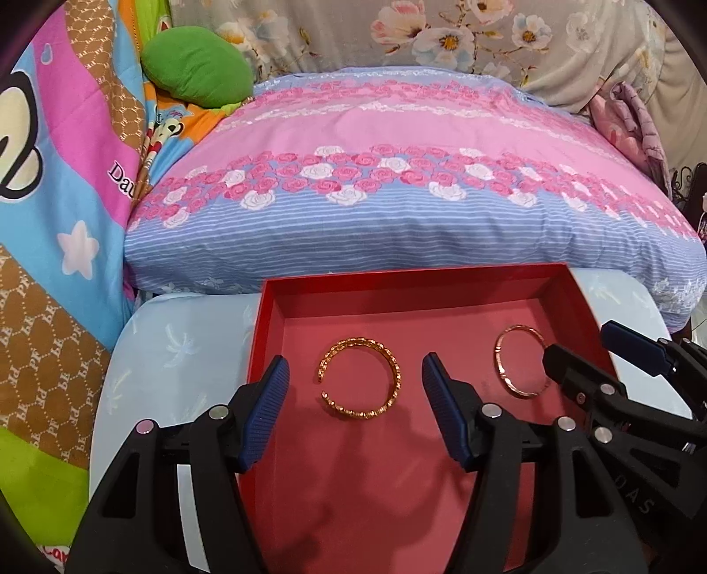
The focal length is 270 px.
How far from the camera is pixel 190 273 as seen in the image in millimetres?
260

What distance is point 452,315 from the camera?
0.206m

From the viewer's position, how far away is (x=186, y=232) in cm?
24.1

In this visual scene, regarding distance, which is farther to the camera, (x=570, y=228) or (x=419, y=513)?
(x=570, y=228)

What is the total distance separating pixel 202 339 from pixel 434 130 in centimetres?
42.2

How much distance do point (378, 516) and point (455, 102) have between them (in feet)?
2.348

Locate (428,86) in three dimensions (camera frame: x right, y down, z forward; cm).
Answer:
(20.9, -55.7, 58.4)

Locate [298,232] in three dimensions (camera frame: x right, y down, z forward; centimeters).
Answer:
(-5.0, -4.9, 23.8)

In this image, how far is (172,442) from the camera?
0.199 ft

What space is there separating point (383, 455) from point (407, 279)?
0.118 meters

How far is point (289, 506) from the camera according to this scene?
126mm

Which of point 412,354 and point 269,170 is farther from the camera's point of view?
point 269,170

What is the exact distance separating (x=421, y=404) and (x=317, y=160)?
28.6cm

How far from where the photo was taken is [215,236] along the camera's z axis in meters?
0.240

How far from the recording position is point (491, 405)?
0.073 meters

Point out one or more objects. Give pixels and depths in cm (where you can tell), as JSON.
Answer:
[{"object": "gold open cuff bangle", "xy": [360, 379]}, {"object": "green cushion", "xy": [199, 66]}, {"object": "thin rose-gold round bangle", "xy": [498, 360]}, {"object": "red open box", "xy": [442, 285], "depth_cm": 18.8}]

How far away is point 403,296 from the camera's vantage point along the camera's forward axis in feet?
0.642

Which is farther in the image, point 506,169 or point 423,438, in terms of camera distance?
point 506,169
